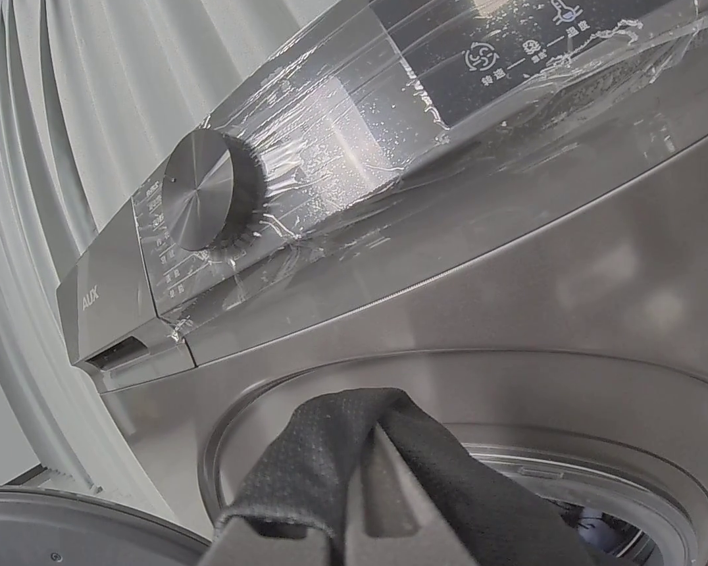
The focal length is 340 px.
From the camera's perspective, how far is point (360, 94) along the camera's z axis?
11.8cm

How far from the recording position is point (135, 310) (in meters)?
0.207

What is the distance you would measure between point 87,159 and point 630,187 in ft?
4.337

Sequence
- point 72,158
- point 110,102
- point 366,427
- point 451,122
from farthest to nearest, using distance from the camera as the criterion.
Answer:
1. point 72,158
2. point 110,102
3. point 451,122
4. point 366,427

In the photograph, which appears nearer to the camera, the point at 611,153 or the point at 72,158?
the point at 611,153

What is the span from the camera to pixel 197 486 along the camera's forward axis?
0.277 m

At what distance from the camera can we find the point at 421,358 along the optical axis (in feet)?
0.511

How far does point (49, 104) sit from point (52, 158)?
0.257m

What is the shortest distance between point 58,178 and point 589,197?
1.464 metres

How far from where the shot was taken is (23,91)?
0.945 meters

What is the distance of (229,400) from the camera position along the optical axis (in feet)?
0.682

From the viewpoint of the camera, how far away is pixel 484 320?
133 mm

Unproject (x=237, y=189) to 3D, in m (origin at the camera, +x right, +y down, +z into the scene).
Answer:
(-0.050, -0.039, 0.136)

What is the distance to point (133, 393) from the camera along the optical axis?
26.4 cm

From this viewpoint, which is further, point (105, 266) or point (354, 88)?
point (105, 266)

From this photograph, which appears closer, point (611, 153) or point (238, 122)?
point (611, 153)

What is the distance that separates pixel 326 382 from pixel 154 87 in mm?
947

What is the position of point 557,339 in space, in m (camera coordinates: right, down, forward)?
(0.080, 0.025, 0.127)

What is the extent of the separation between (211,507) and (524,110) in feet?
1.248

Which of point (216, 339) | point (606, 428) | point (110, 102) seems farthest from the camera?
point (110, 102)

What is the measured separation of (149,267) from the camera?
0.194 meters

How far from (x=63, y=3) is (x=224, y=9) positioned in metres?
1.070

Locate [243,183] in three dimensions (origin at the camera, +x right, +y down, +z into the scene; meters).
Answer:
(-0.048, -0.042, 0.138)
